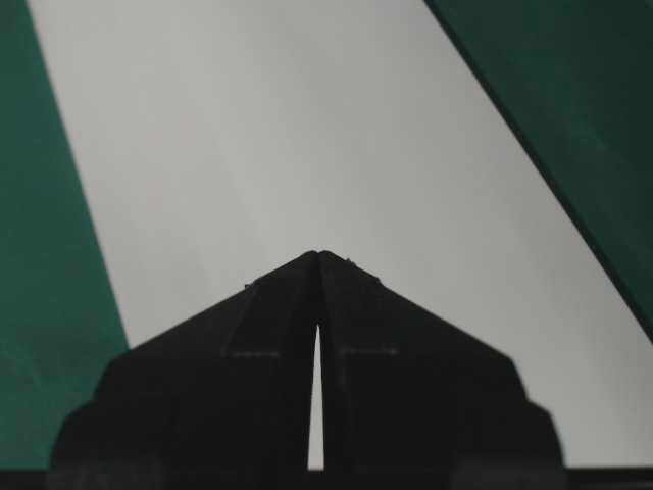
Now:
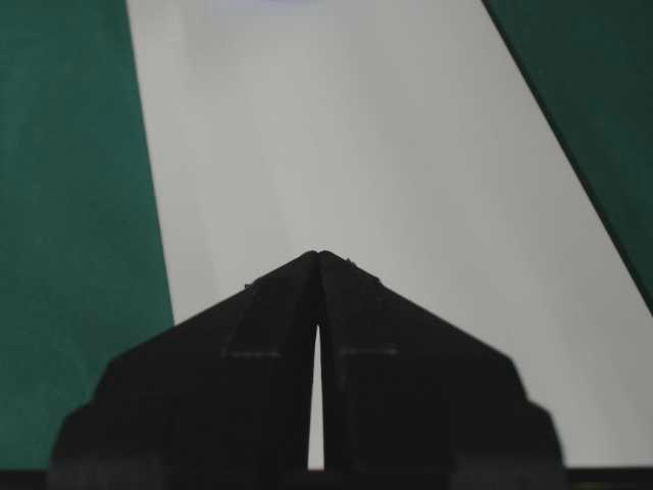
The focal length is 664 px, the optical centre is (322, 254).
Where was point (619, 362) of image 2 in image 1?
[559, 296]
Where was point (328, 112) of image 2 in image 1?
[249, 88]
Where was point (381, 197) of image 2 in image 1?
[311, 166]
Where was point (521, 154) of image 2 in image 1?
[445, 105]
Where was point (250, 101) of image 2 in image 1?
[170, 86]
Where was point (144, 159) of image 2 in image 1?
[70, 159]
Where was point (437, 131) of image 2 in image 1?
[359, 92]
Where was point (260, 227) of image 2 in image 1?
[196, 211]
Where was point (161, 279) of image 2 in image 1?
[103, 277]
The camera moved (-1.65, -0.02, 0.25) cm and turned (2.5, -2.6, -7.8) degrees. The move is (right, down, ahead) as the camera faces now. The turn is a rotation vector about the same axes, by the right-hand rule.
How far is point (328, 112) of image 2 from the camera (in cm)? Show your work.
In image 1: (249, 88)
Lens distortion: small
Corrected for the turn = (249, 88) rotated by (-2.5, 2.6, 7.8) degrees = (301, 113)
Disparity in x = 301 - 328 = -27 px
Pixels from centre = 301 - 322 = -21 px
Depth = (focal length * move right - pixels from centre * move ahead) / disparity = (664 * (-1.65) - (-21) * 0.25) / (-27) = (-1095.6 - (-5.25)) / (-27) = -1090.35 / (-27) = 40.4 cm
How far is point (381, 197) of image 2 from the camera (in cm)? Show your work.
In image 1: (311, 166)
Lens distortion: small
Corrected for the turn = (311, 166) rotated by (-2.5, 2.6, 7.8) degrees = (351, 197)
Disparity in x = 351 - 381 = -30 px
Pixels from centre = 351 - 322 = 29 px
Depth = (focal length * move right - pixels from centre * move ahead) / disparity = (664 * (-1.65) - 29 * 0.25) / (-30) = (-1095.6 - 7.25) / (-30) = -1102.85 / (-30) = 36.8 cm
